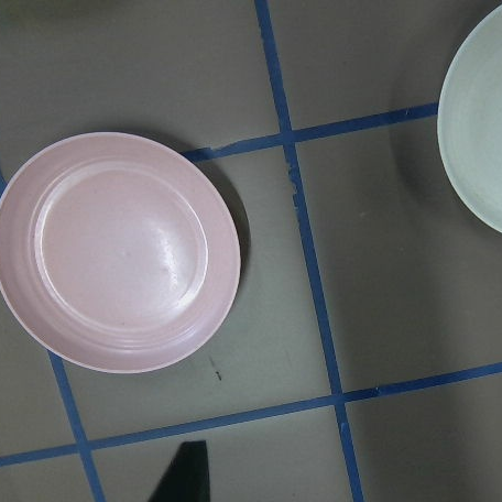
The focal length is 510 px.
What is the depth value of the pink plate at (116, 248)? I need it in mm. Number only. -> 443
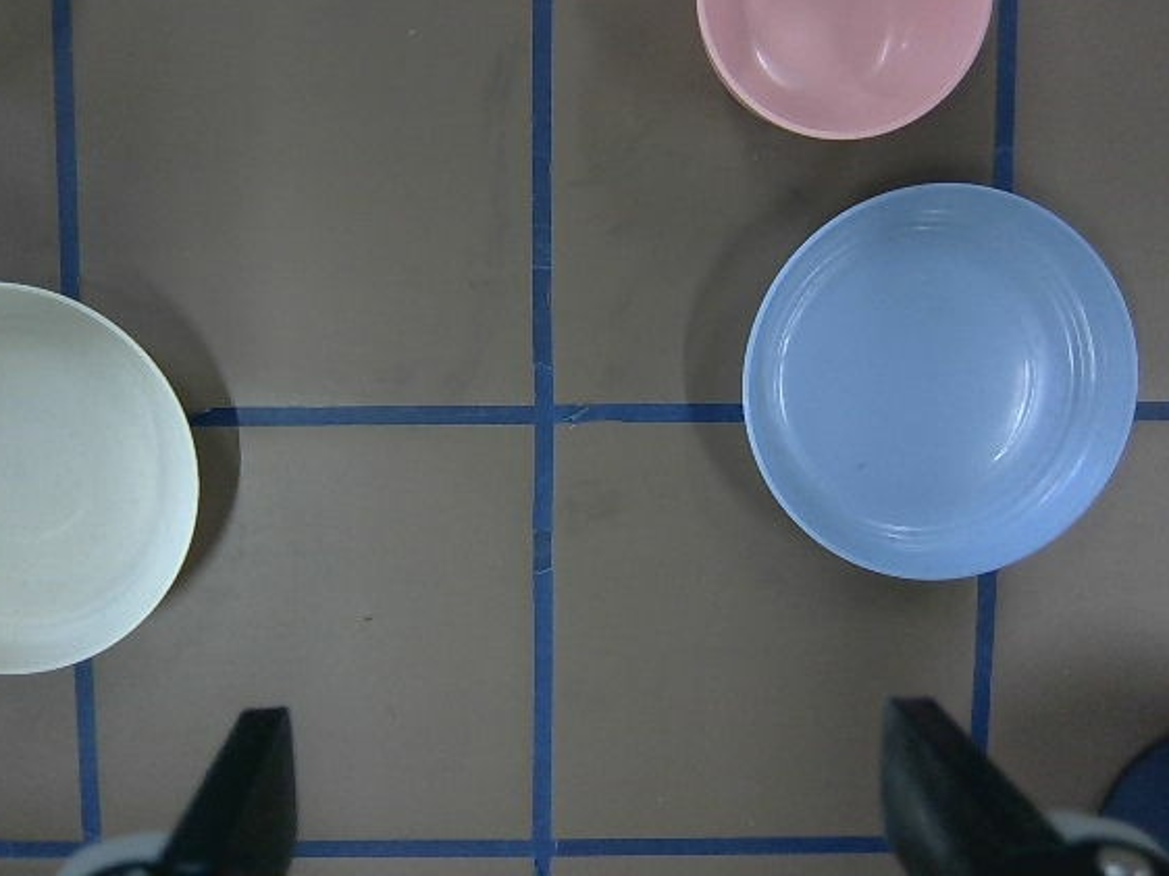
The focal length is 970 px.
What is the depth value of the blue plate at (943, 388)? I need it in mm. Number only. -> 508
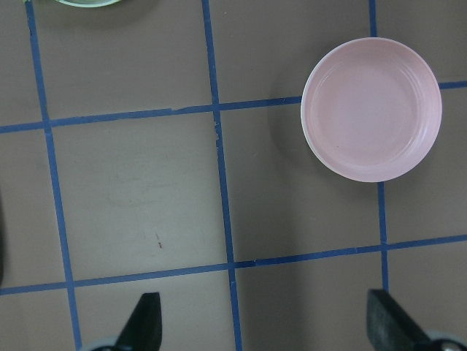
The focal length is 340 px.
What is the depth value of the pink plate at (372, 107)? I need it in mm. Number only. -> 505
